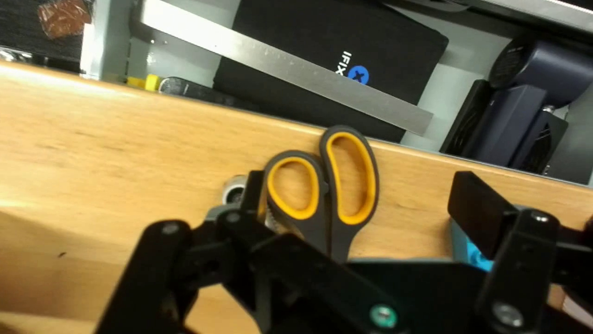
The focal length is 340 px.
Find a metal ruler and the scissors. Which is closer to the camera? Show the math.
Metal ruler: at (163, 16), depth: about 31.6 cm
Scissors: at (328, 228), depth: about 22.9 cm
Compare the depths: 22.9 < 31.6
Answer: scissors
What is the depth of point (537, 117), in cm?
37.8
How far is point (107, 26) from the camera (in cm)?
29.2
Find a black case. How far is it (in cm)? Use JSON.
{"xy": [316, 29], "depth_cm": 35.0}
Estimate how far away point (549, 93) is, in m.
0.372
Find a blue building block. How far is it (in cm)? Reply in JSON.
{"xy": [468, 255], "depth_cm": 24.8}
